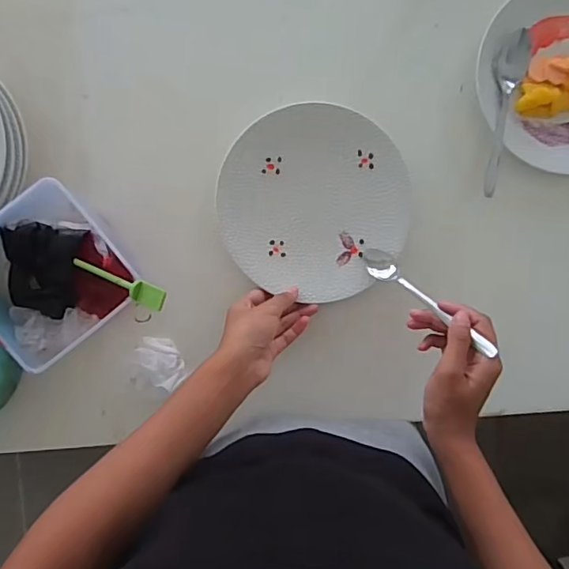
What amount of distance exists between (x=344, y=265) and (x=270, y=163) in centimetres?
13.6

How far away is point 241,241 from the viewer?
562 millimetres

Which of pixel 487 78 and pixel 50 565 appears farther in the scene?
pixel 487 78

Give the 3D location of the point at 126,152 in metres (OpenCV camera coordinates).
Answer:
(-0.175, -0.146, 0.584)

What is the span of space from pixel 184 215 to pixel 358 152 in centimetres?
20.5

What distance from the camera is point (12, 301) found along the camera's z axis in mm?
527

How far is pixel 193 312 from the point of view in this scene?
0.595 m

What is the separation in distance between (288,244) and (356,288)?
3.42 inches

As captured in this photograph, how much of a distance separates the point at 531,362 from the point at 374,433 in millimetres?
242

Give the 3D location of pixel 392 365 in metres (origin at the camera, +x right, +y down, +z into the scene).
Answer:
(0.120, 0.090, 0.589)

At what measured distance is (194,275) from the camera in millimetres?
600

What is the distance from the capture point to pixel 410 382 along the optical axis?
0.579m

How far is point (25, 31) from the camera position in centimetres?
56.5

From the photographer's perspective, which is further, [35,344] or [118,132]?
[118,132]

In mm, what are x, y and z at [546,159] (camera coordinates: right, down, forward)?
(285, -136, 575)

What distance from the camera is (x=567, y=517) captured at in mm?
1461

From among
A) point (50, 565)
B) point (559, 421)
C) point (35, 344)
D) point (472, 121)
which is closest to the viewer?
point (50, 565)

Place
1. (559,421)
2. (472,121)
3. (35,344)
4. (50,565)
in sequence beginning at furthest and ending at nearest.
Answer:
(559,421), (472,121), (35,344), (50,565)

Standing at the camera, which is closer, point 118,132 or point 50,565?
point 50,565

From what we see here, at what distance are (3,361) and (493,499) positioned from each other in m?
0.449

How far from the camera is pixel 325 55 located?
22.95 inches

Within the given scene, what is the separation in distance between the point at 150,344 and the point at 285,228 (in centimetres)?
19.1

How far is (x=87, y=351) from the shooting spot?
1.888ft
